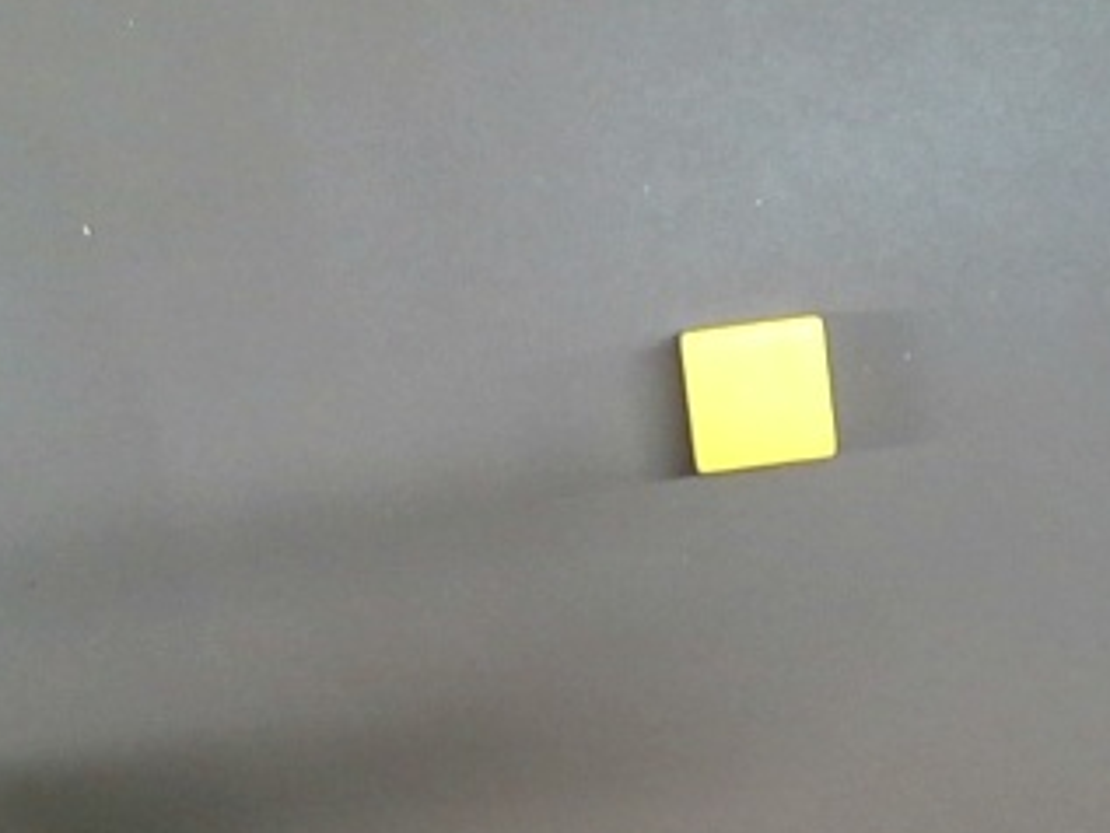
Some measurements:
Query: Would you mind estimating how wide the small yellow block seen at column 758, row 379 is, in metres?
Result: 0.055 m
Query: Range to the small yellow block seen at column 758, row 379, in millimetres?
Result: 506 mm
